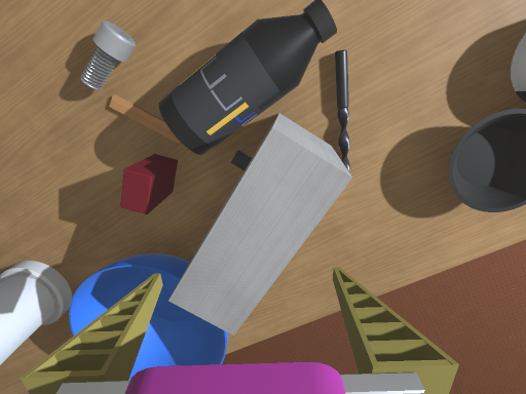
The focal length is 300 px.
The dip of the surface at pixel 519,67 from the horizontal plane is 90 deg.
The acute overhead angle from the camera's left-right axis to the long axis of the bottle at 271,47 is 35 deg.
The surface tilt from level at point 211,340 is 62 deg.
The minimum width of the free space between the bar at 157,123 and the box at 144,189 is 0.7 inches.
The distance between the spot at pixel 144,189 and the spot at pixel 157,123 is 3.2 inches.
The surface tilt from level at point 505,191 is 57 deg.
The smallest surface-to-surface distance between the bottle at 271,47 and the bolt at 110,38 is 2.1 inches.
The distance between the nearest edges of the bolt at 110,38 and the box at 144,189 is 3.0 inches.
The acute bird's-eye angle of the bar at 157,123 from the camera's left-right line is 28 deg.
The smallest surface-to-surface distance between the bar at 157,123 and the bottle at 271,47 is 0.5 inches.
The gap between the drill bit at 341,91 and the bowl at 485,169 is 3.4 inches.
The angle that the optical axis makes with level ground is 69 deg.
